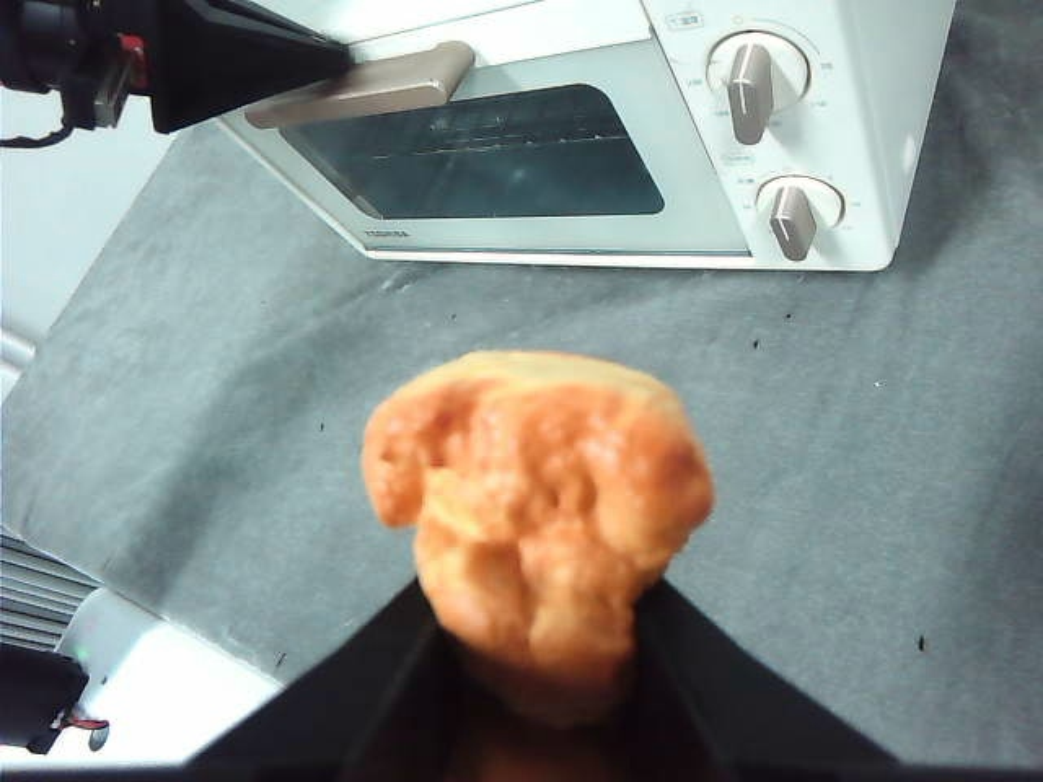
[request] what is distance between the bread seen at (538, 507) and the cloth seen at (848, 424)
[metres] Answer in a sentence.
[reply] The Euclidean distance from the bread seen at (538, 507) to the cloth seen at (848, 424) measures 0.300 m.
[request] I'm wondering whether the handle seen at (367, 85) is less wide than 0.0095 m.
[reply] No.
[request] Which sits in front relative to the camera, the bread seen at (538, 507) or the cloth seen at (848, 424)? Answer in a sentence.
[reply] Depth-wise, of the bread seen at (538, 507) and the cloth seen at (848, 424), the nearer is the bread.
